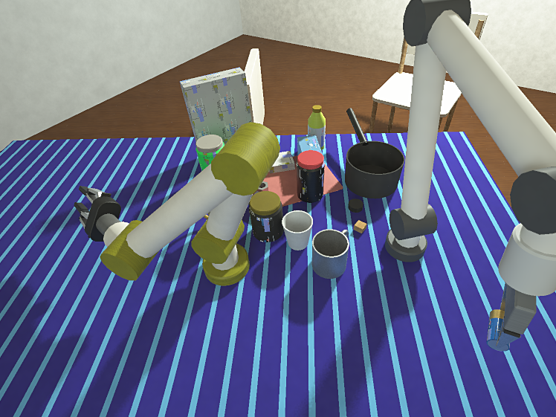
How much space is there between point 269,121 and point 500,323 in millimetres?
2422

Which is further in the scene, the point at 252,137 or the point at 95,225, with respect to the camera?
the point at 95,225

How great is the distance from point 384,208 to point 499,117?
1.826 ft

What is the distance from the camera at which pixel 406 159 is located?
732mm

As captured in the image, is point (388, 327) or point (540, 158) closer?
point (540, 158)

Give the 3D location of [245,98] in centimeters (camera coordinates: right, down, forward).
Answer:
(-10.5, -35.8, 110.5)

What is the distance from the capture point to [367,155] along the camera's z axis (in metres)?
1.11

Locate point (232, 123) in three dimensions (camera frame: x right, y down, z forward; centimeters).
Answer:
(-15.3, -28.5, 114.2)

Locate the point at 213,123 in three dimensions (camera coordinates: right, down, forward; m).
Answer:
(-0.210, -0.277, 1.113)

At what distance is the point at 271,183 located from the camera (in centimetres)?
109.9

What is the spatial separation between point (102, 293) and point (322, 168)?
65.1cm

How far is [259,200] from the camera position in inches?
34.29

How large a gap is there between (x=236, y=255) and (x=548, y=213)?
0.61 meters

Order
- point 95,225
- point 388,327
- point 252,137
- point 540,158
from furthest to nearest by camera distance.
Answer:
point 95,225
point 388,327
point 252,137
point 540,158

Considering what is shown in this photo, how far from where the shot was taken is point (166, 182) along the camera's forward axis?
1.14 metres

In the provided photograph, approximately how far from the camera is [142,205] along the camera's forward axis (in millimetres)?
1062

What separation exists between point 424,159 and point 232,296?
53.0 centimetres

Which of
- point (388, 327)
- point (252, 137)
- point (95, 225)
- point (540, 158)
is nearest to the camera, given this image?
point (540, 158)

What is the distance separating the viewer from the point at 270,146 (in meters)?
0.57

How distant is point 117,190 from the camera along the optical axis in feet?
3.68

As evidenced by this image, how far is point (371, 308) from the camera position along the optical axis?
0.77 metres

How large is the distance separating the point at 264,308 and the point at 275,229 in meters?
0.21
